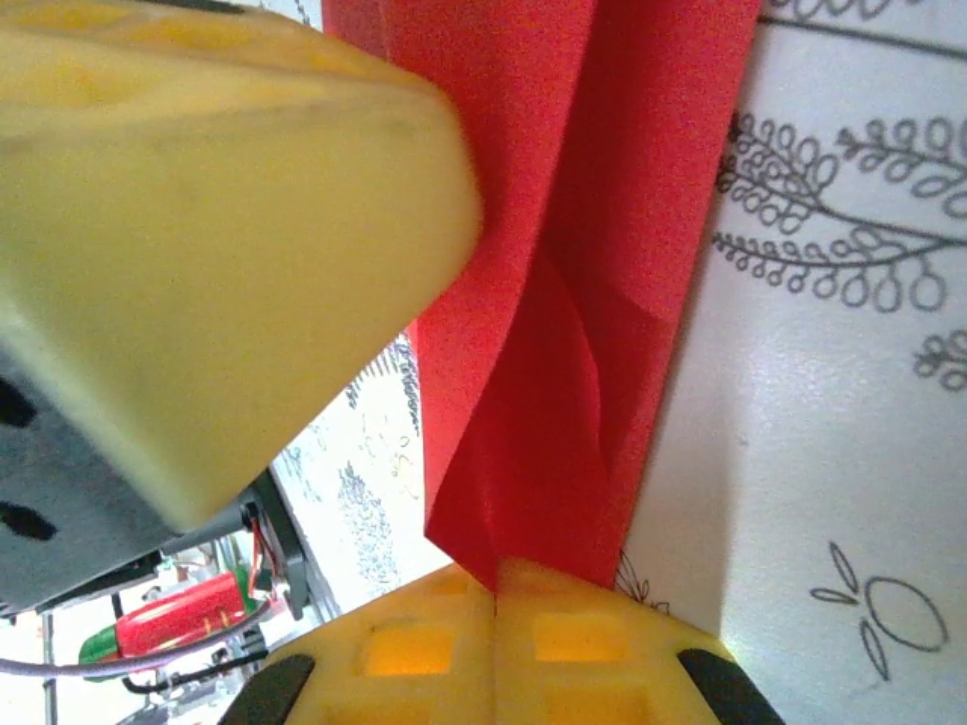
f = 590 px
How far is the red paper located at x=596, y=104 from my fingertips, in inches? A rough figure will do. Answer in a sentence.
I'd put it at 3 in.
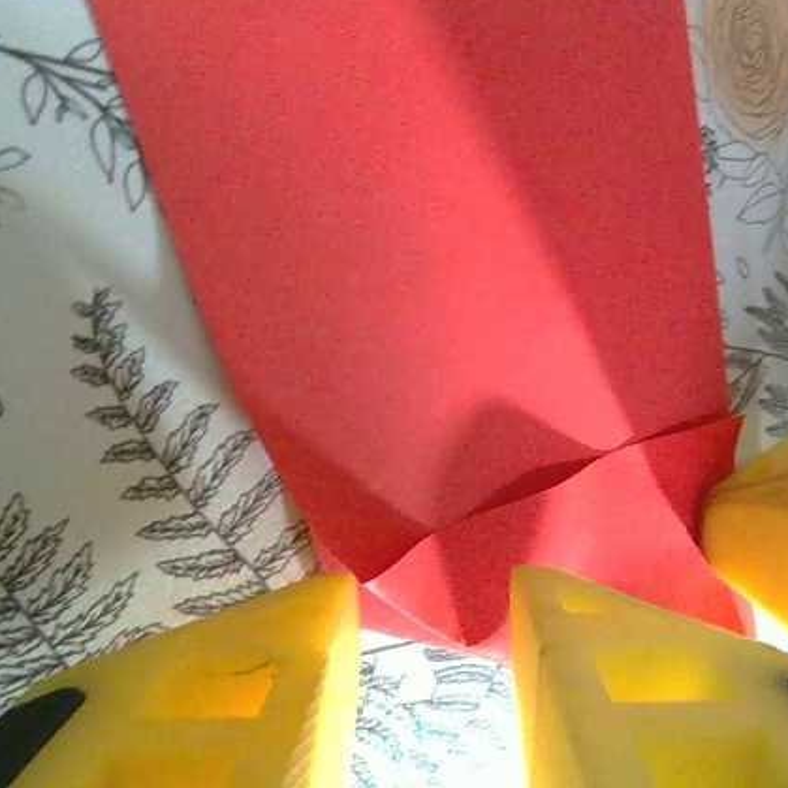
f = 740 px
How far is the red paper located at x=412, y=108 from my fingertips, in inches? A rough figure will do. Answer in a sentence.
I'd put it at 3 in.
